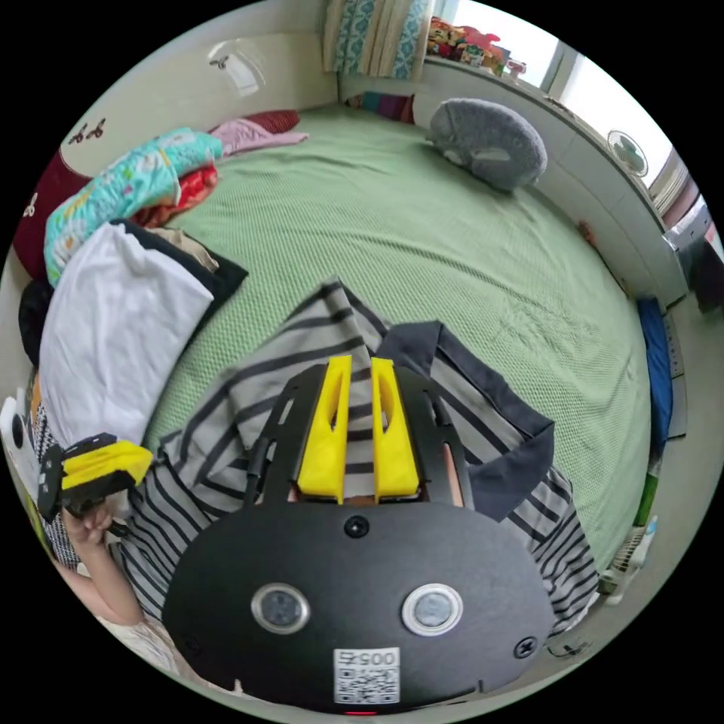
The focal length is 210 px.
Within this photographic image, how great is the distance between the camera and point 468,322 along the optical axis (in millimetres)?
282

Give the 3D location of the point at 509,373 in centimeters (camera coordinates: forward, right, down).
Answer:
(26.2, 20.8, 0.9)

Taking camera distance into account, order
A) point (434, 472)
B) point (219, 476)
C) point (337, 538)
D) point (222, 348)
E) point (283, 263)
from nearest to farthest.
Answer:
point (337, 538) → point (434, 472) → point (219, 476) → point (222, 348) → point (283, 263)

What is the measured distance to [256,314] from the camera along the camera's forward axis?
0.831ft

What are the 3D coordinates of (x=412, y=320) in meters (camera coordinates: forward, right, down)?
(0.273, 0.064, -0.063)

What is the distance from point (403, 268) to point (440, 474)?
305mm

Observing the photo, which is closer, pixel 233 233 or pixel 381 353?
pixel 381 353

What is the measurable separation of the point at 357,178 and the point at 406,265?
12.02 inches

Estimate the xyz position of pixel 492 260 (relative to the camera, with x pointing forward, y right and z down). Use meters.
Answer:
(0.349, 0.259, -0.215)

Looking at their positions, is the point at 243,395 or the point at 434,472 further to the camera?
the point at 243,395

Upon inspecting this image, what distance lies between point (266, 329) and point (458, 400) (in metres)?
0.253

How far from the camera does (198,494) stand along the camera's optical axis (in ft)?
0.588

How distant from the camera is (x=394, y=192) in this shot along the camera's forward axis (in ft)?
1.222

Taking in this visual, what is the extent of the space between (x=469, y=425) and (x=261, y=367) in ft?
0.817

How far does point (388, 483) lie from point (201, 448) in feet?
0.754

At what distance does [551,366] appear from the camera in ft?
0.919

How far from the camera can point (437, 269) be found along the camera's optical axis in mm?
308

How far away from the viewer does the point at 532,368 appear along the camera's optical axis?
271 millimetres

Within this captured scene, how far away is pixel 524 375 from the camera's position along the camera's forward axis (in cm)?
26.4

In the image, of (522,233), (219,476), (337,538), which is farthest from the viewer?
(522,233)

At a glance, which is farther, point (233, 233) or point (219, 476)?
point (233, 233)

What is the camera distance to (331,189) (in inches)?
13.91

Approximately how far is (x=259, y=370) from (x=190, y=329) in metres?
0.102
